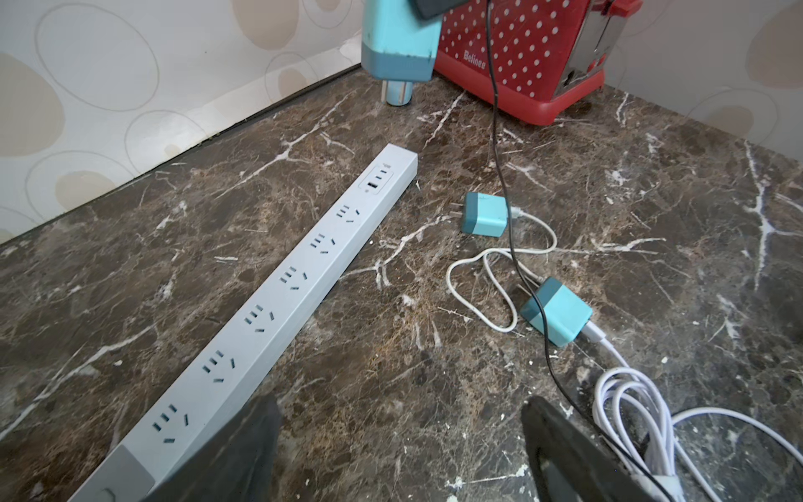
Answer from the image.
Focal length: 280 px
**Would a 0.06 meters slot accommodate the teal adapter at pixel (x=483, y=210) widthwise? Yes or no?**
yes

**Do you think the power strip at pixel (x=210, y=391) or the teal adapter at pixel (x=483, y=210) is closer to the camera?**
power strip

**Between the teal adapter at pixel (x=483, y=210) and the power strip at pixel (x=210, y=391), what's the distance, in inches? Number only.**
11.3

